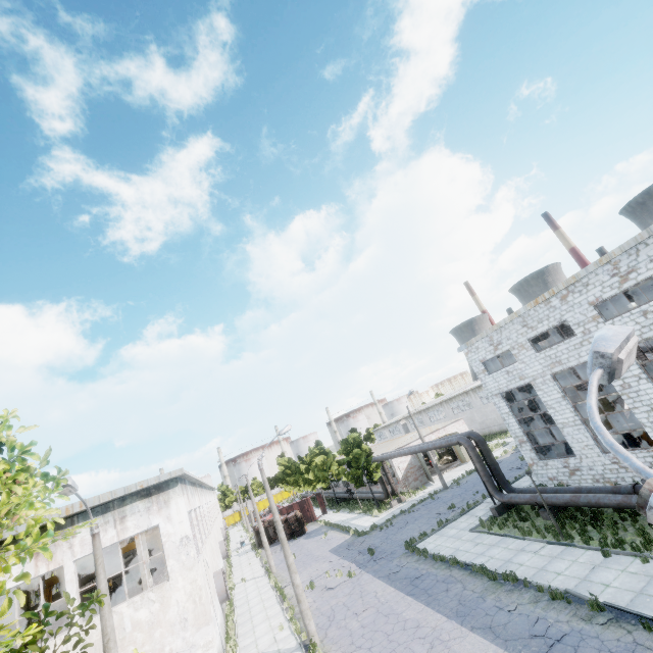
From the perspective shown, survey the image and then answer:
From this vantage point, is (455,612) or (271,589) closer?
(455,612)

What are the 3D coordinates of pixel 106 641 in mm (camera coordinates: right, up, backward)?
(-6871, -9836, -10203)

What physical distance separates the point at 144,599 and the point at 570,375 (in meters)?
33.8

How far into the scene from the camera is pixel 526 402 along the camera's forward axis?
26.0 metres

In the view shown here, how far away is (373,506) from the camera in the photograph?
1565 inches

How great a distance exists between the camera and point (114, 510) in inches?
656

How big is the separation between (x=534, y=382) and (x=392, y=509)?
21.5 m

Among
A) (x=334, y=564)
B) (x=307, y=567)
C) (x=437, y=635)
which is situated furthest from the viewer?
(x=307, y=567)

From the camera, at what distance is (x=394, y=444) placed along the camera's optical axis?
44062 mm

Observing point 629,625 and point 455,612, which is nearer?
point 629,625

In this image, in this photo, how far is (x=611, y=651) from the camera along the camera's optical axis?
9367 millimetres

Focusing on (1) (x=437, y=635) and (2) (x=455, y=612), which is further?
(2) (x=455, y=612)

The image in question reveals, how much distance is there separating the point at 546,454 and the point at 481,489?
23.4ft

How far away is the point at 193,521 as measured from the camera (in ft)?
69.5

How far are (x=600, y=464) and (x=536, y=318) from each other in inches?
365

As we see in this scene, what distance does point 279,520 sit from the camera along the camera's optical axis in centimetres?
1772

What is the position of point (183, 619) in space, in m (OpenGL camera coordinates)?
(-6.83, -13.98, -15.56)

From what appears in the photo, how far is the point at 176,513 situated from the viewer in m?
17.3

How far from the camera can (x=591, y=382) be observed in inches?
123

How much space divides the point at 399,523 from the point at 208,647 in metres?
18.3

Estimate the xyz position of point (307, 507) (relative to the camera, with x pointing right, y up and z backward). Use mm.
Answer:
(-2724, -26140, -47125)

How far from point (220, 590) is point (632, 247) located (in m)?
31.8

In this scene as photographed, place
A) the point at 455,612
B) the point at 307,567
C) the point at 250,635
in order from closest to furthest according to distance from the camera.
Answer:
the point at 455,612 < the point at 250,635 < the point at 307,567
